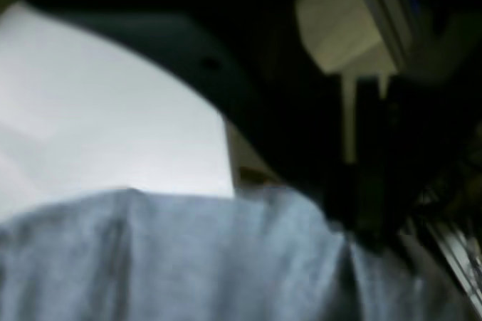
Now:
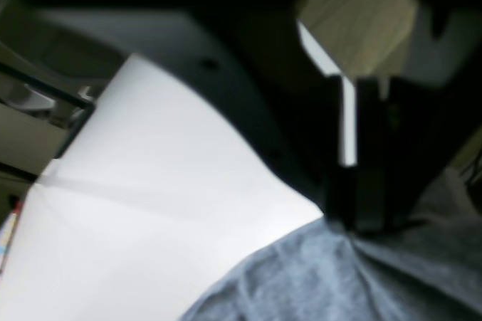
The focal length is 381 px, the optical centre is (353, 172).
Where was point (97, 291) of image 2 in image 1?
out of view
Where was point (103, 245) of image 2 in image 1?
out of view
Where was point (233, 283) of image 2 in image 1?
[5, 233]
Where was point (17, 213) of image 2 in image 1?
out of view
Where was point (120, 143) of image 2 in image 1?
[1, 68]
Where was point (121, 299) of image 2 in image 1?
out of view
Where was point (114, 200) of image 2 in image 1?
out of view
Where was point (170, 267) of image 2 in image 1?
out of view
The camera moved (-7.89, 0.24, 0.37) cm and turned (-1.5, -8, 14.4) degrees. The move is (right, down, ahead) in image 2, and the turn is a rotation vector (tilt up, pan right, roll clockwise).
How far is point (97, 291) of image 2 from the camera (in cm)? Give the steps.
Same point in image 1: out of view, so can't triangulate
Depth by eye ~ 44.7 cm
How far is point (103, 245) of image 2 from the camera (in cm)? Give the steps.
Same point in image 1: out of view, so can't triangulate
Depth by eye ~ 49.0 cm
